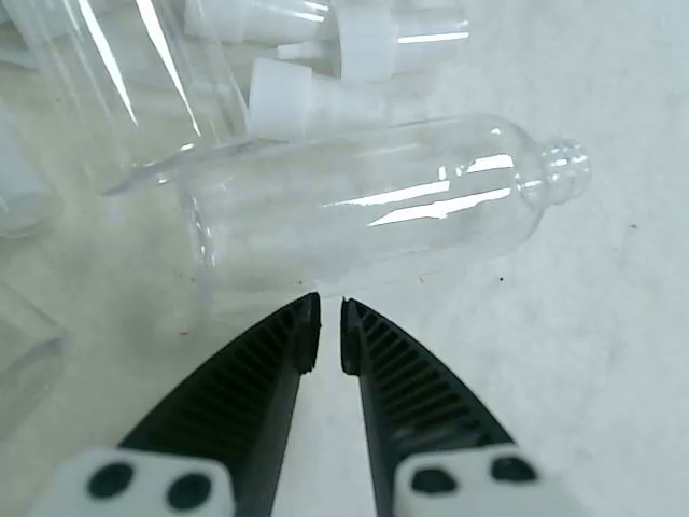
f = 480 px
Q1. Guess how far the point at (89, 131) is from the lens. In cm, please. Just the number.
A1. 15.7

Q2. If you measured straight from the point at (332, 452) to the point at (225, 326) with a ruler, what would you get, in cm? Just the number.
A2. 5.3

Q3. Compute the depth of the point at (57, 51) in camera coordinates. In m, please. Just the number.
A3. 0.157

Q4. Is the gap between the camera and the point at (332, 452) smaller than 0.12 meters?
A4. No

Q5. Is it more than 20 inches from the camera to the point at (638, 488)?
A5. No

